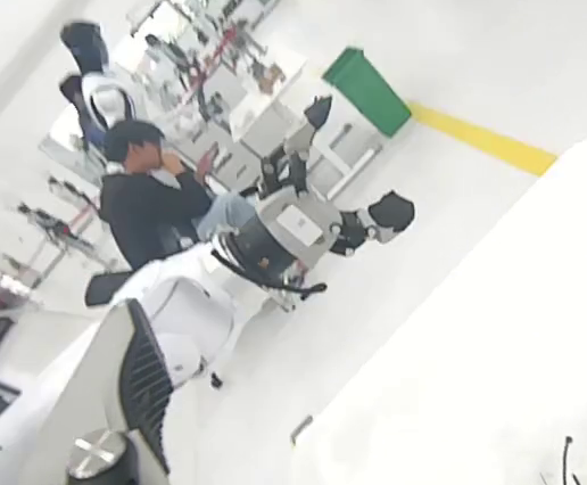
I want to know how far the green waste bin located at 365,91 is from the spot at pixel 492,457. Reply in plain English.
~2.50 metres

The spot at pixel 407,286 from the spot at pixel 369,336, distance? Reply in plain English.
Estimated: 0.24 metres.

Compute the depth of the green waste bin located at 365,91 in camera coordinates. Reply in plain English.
The depth is 2.71 metres.

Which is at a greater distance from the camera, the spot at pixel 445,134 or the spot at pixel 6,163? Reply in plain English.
The spot at pixel 6,163 is further.

